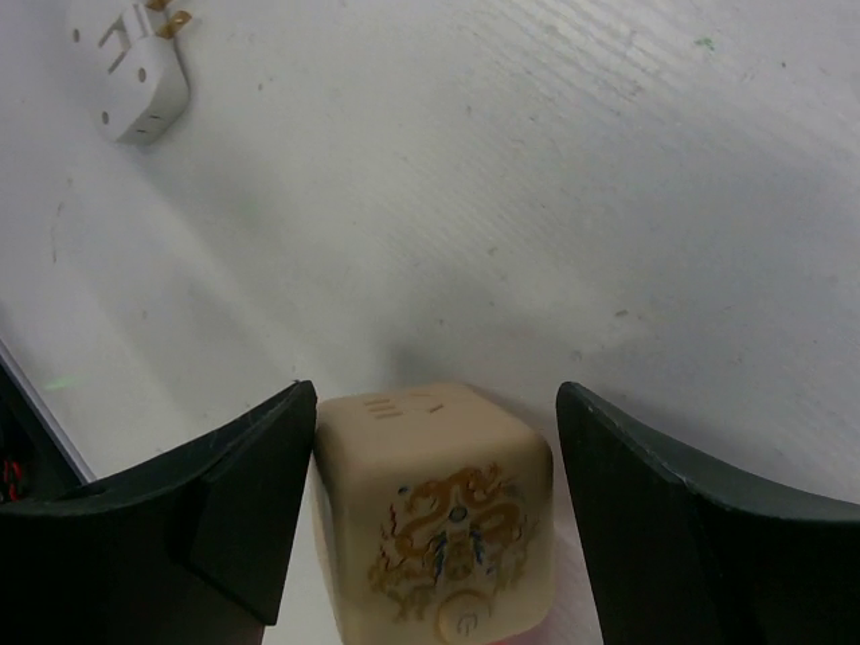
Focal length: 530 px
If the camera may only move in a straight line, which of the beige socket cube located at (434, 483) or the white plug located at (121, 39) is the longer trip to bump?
the white plug
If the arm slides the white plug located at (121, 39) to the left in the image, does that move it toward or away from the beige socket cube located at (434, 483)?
away from
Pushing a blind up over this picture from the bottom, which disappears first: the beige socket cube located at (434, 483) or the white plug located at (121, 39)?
the beige socket cube
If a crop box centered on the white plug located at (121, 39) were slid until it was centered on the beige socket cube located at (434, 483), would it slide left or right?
right
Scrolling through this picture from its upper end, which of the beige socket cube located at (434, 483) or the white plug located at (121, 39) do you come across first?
the white plug
